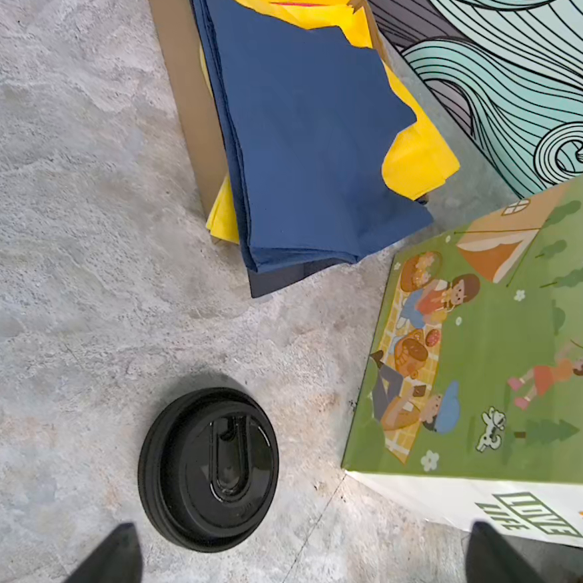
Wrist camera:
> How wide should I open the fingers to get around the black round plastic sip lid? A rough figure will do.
0.09 metres
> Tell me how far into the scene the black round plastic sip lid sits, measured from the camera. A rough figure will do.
0.26 metres
